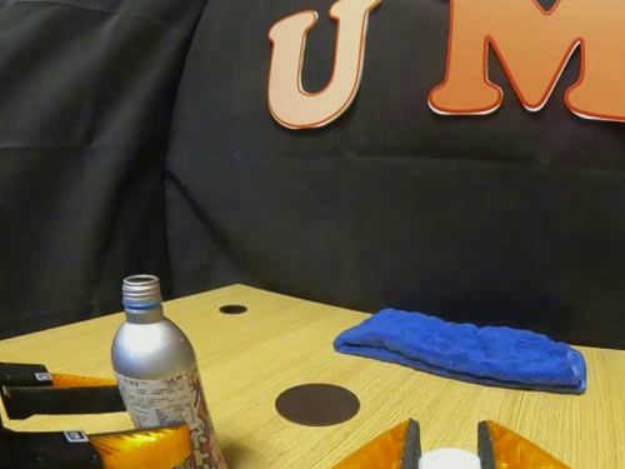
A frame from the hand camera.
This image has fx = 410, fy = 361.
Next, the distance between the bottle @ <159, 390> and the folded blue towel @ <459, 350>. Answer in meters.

0.40 metres

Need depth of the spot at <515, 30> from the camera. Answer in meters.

0.47 metres

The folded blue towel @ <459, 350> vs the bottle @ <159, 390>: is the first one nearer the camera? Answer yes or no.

No

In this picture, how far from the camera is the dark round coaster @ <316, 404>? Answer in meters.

0.42 metres

